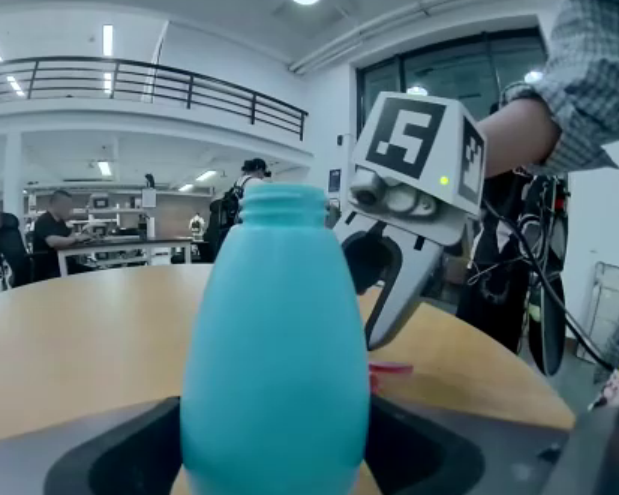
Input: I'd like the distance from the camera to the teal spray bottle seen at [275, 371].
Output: 6.1 cm
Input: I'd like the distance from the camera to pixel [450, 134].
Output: 13.3 cm
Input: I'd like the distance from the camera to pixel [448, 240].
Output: 14.7 cm
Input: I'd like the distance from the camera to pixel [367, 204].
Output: 18.5 cm
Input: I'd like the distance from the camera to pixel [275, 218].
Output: 8.3 cm
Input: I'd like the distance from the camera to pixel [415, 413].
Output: 6.7 cm
